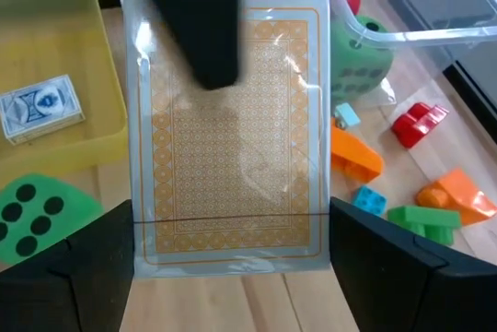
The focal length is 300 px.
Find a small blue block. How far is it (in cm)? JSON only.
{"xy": [370, 201], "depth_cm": 34.4}
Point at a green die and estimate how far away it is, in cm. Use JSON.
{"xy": [40, 208], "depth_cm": 25.7}
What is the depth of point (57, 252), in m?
0.067
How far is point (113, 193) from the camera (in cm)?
34.9
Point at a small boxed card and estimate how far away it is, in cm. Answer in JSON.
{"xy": [39, 107], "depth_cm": 36.8}
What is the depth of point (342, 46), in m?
0.322
